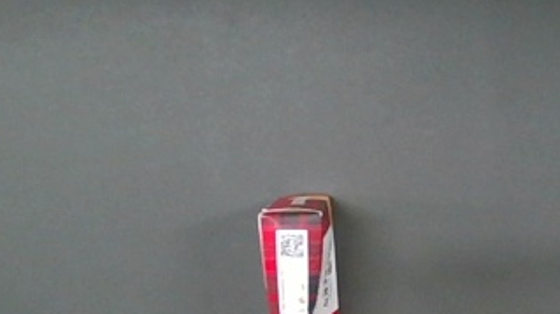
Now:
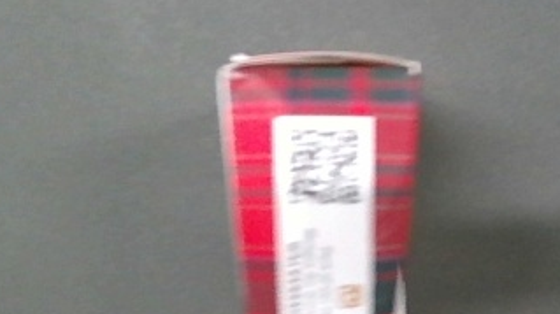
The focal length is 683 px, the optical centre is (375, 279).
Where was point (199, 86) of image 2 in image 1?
[244, 197]
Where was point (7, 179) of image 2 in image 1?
[157, 238]
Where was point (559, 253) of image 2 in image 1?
[406, 269]
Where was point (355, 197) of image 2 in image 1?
[302, 255]
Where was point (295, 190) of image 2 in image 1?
[283, 254]
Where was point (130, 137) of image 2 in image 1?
[212, 219]
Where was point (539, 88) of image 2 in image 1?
[393, 196]
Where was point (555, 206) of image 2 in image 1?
[403, 248]
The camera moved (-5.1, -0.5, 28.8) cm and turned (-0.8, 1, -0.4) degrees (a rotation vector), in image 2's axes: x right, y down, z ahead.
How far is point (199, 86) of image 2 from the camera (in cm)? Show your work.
In image 1: (244, 197)
Lens distortion: small
Without the rotation = (244, 197) rotated by (0.8, -1, 0.4) degrees = (232, 186)
Parallax in y = 186 − 86 = 100 px
Pixels from centre = 186 − 279 = -93 px
Depth = (focal length × move down − pixels from centre × move ahead) ÷ parallax = (683 × (-0.5) − (-93) × 28.8) ÷ 100 = (-341.5 − (-2678.4)) ÷ 100 = 2336.9 ÷ 100 = 23.4 cm
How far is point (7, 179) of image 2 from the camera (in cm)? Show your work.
In image 1: (157, 238)
Lens distortion: small
Without the rotation = (157, 238) rotated by (0.8, -1, 0.4) degrees = (144, 227)
Parallax in x = 144 − 7 = 137 px
Pixels from centre = 144 − 375 = -231 px
Depth = (focal length × move right − pixels from centre × move ahead) ÷ parallax = (683 × (-5.1) − (-231) × 28.8) ÷ 137 = (-3483.3 − (-6652.8)) ÷ 137 = 3169.5 ÷ 137 = 23.1 cm
